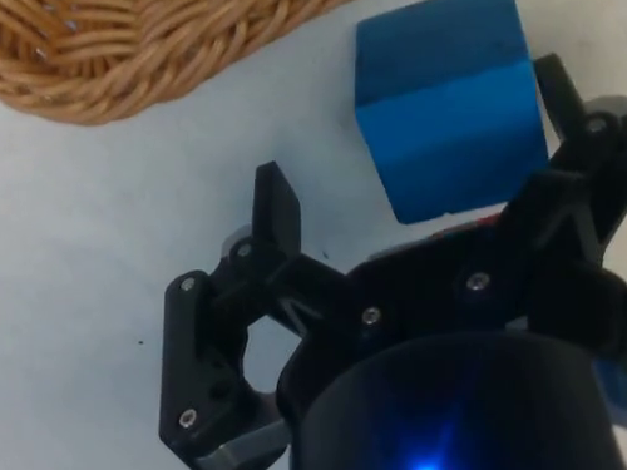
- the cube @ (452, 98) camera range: 21.1cm
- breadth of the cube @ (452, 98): 4.9cm
